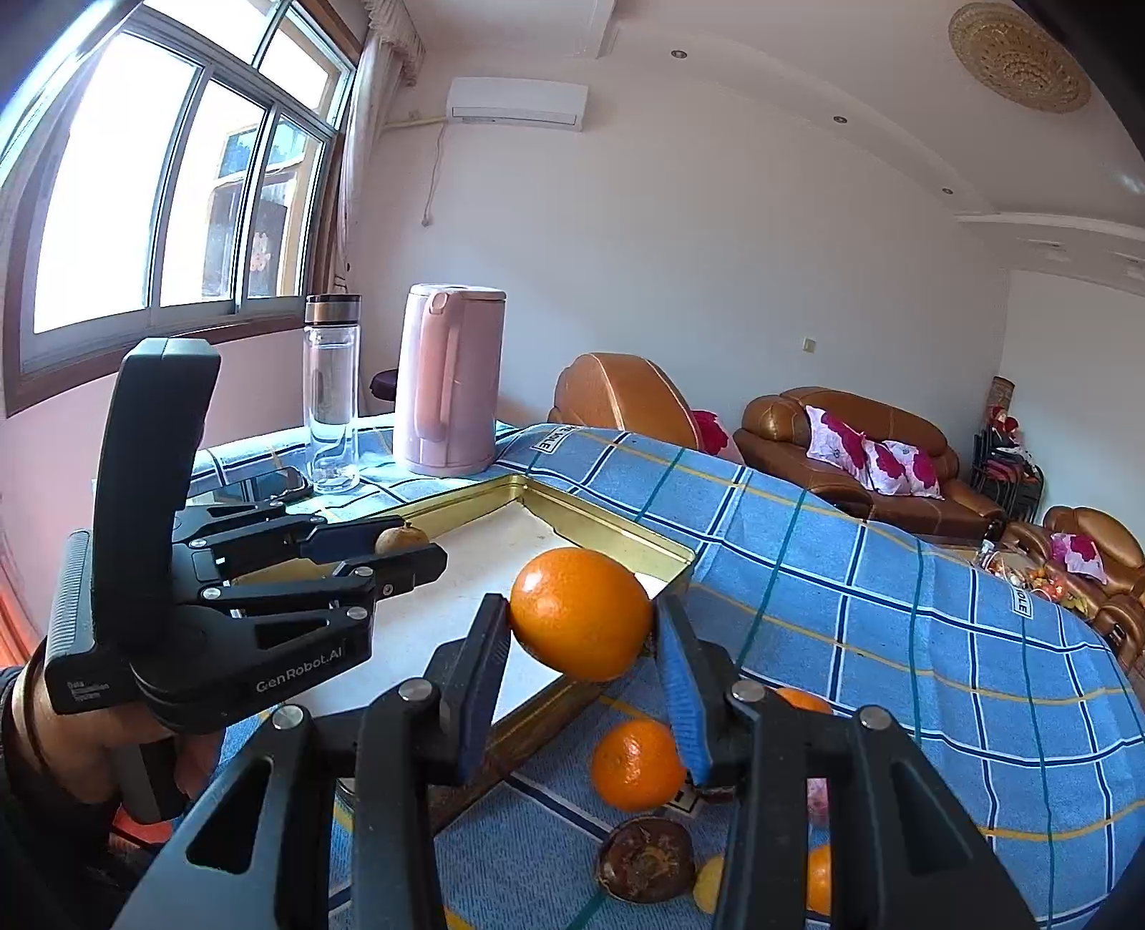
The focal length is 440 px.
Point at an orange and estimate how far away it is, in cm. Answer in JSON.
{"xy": [578, 608], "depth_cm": 10.5}
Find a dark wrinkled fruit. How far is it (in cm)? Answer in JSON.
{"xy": [645, 863], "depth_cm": 12.6}
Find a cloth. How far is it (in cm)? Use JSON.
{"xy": [824, 601], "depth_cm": 35.8}
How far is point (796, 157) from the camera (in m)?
2.02
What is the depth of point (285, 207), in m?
1.48
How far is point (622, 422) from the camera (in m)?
1.34
